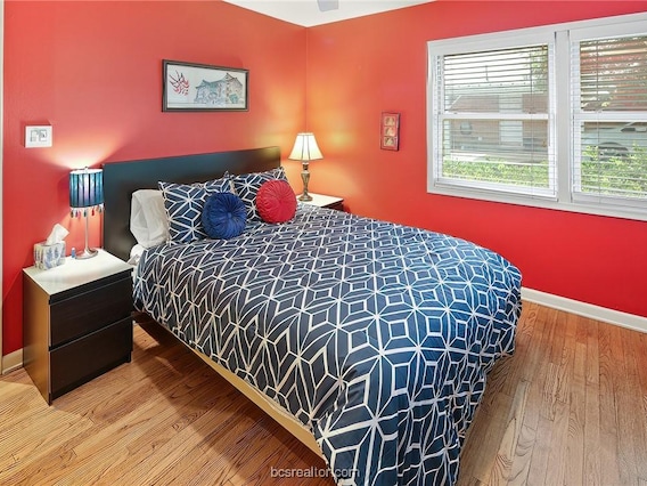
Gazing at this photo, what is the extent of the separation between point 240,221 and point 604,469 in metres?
2.38

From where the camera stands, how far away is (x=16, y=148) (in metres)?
2.36

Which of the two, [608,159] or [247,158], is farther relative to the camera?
[247,158]

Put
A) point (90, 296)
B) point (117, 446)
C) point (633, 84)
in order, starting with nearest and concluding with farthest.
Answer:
point (117, 446) → point (90, 296) → point (633, 84)

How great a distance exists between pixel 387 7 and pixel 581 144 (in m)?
2.04

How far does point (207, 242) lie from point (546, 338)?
7.90ft

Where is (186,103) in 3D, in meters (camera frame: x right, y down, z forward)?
(-1.11, -1.13, 3.33)

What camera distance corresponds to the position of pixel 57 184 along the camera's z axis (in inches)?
102

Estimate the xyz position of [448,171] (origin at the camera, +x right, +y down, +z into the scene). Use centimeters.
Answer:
(114, -65, 382)

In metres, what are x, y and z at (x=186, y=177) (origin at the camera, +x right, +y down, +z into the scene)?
(-1.11, -0.53, 3.34)

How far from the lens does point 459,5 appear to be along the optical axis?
3.43 metres

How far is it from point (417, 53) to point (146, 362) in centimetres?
334

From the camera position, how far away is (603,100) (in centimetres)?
294

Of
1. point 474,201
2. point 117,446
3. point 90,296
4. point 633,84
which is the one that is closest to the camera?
point 117,446

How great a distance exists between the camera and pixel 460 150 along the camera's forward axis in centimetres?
371

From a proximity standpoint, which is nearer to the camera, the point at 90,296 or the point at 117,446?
the point at 117,446

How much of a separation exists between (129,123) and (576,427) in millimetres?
3309

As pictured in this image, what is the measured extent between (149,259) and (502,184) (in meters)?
2.84

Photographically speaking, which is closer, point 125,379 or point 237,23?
point 125,379

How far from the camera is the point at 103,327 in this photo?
2.38m

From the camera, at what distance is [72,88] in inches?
102

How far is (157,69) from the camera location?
309cm

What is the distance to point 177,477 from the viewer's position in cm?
175
